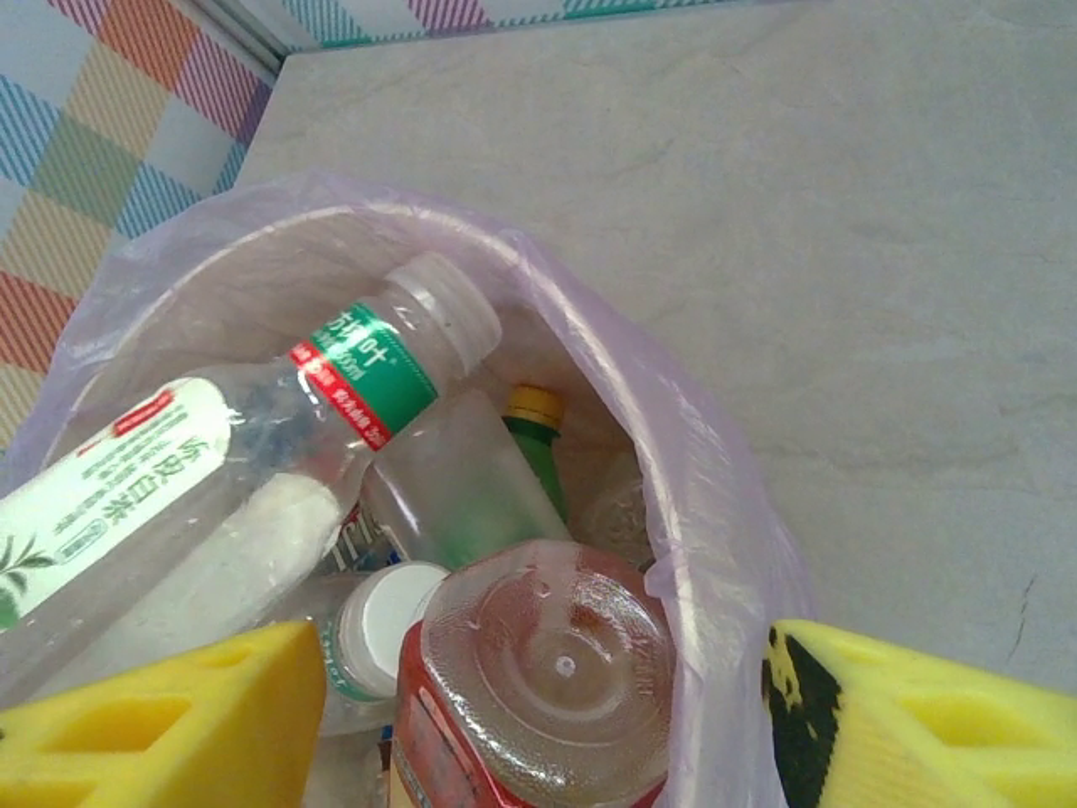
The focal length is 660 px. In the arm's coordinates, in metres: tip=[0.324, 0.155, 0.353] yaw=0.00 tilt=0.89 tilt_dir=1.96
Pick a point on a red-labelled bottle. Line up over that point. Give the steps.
Red-labelled bottle: pixel (556, 691)
Where the gripper would land: (661, 650)
Error right in the image: about -0.021 m
Error up in the image: about -0.009 m
Image right, in the arm's axes = (cos(yaw), sin(yaw)) = (cos(0.00), sin(0.00)) = (1.000, 0.000)
Image up, in the arm's axes = (-sin(yaw), cos(yaw)) = (0.000, 1.000)
Move = error right * image right + error up * image up = -0.021 * (1.000, 0.000) + (-0.009) * (0.000, 1.000) = (-0.021, -0.009) m
New position = tip + move = (0.324, 0.155) + (-0.021, -0.009) = (0.303, 0.146) m
Distance to move = sqrt((-0.021)^2 + (-0.009)^2) = 0.023 m
Already lined up (within 0.02 m)? 0.023 >= 0.02, so no
